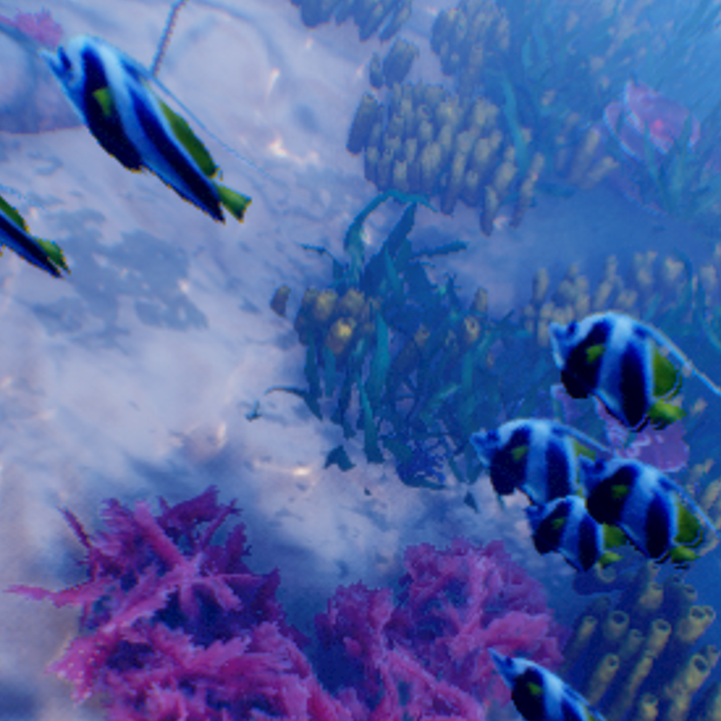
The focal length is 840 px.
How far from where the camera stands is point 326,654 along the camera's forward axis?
505cm

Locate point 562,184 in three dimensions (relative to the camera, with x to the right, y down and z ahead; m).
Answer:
(2.15, -1.75, 9.41)

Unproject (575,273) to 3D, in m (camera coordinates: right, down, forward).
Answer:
(2.17, -0.79, 8.73)

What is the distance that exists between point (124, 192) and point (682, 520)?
6.07 metres

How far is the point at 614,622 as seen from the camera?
17.5 feet

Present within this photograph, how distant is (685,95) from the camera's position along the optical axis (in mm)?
12691

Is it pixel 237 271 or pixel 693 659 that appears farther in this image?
pixel 237 271

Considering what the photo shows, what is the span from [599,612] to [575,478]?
8.15 feet

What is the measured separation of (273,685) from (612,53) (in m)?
9.90

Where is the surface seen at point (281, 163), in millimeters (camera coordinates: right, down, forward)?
(-750, -1798, 8735)

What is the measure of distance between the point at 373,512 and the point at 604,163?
4.89 m

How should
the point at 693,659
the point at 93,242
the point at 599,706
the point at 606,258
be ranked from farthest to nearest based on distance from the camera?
the point at 606,258
the point at 93,242
the point at 599,706
the point at 693,659

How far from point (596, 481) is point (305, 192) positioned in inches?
259

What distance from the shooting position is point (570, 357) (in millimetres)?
2403

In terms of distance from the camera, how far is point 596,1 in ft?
41.7

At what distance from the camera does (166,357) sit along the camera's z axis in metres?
6.36

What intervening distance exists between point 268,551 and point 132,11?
596 cm

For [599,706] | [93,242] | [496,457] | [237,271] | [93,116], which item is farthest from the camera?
[237,271]

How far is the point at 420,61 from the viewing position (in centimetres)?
1046

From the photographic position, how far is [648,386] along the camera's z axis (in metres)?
2.34

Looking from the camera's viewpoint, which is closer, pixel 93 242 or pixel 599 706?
pixel 599 706

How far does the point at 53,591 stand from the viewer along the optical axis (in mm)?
4408
